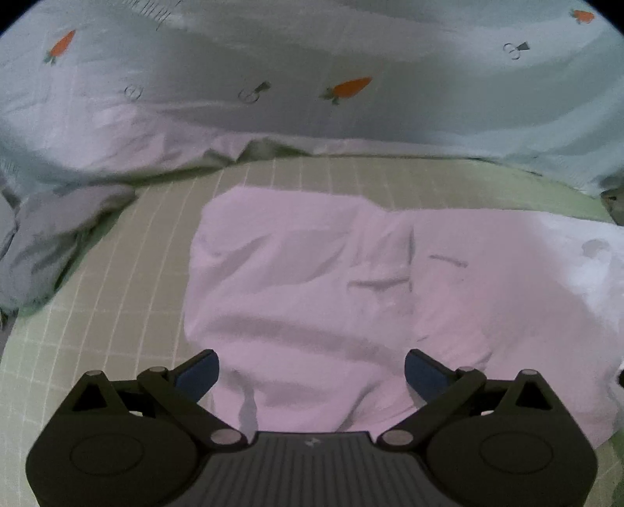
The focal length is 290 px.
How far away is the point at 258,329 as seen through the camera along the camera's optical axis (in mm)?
196

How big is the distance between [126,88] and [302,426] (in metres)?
0.457

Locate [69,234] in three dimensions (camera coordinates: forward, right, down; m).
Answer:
(0.267, -0.312, -0.049)

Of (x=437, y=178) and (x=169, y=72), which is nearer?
(x=169, y=72)

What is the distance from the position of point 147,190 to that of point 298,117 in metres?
0.243

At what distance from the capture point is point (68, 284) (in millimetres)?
263

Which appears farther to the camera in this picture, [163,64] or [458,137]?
[458,137]

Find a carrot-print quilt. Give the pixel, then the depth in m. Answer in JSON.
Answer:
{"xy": [273, 70], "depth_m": 0.310}

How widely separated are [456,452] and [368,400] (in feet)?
0.417

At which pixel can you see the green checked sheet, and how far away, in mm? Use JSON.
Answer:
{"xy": [129, 281], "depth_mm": 268}

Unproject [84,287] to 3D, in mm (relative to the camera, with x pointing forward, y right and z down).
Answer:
(261, -272, 17)

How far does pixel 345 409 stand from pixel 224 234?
150mm

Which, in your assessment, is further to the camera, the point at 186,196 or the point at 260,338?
the point at 186,196

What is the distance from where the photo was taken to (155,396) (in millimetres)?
71

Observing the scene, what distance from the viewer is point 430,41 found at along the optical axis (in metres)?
0.258

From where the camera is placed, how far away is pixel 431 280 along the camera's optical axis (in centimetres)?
22.9

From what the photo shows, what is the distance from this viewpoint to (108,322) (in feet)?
0.782

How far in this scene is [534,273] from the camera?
0.918 feet

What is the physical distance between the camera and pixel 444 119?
0.373 metres
